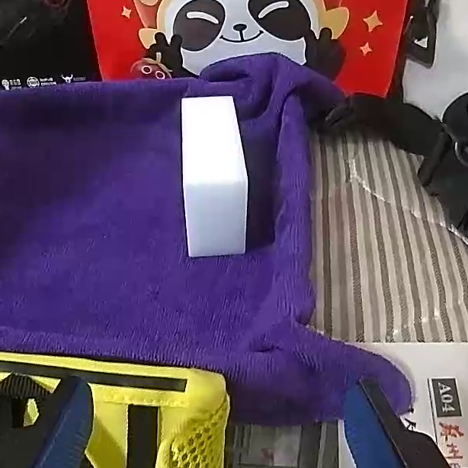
Which is farther out, the white sponge block at (215, 168) or the purple towel at (49, 240)?
Answer:
The purple towel
7 centimetres wide hole, the white sponge block at (215, 168) pass or not
True or false?
Answer:
True
